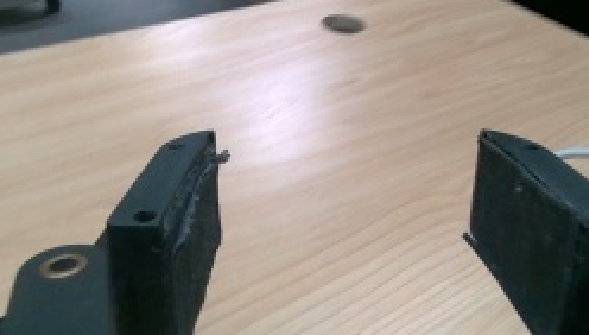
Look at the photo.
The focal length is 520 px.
- The spot at pixel 409,293: less than 500 millimetres from camera?
- yes
- Next, the distance between the spot at pixel 153,65 and the spot at pixel 523,62. [mm]
- 377 millimetres
- If I'm looking through this camera, how far away is the spot at pixel 314,29? [mm]
- 556 millimetres
- Less than 900 millimetres between the lens and the spot at pixel 523,62?
- yes
- How far back from the lens is the spot at pixel 504,112? [mm]
- 455 millimetres
- Is the spot at pixel 407,58 farther from the camera than the spot at pixel 404,115, or is it the other way around?
- the spot at pixel 407,58
- In the actual world, the spot at pixel 409,293 is how far from the spot at pixel 314,29? [mm]
- 343 millimetres
